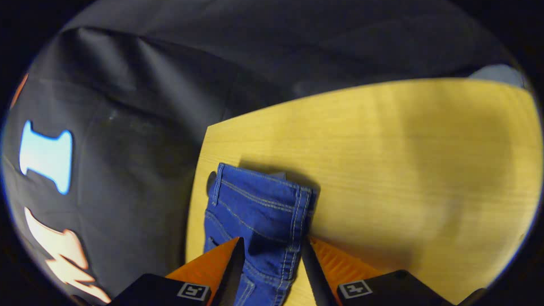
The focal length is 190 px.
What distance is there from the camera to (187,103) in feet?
1.170

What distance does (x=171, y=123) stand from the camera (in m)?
0.315

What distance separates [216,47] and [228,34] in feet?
0.170

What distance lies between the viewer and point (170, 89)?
319 mm

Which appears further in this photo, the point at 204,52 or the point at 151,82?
the point at 204,52

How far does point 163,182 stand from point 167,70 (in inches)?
10.46

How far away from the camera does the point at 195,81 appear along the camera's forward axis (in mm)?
367

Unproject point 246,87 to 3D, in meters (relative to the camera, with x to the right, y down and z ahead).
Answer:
(-0.070, -0.204, 0.464)

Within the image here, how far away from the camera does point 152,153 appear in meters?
0.276

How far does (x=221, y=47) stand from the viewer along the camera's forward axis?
1.306 feet

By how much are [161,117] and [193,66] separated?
169 millimetres

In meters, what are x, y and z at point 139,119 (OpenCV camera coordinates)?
(-0.236, -0.073, 0.258)

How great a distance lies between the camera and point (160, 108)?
29.7cm

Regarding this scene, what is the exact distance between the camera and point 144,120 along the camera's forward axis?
0.265 meters

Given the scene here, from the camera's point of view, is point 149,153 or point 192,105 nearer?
point 149,153

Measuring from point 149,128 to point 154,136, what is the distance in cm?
1.9
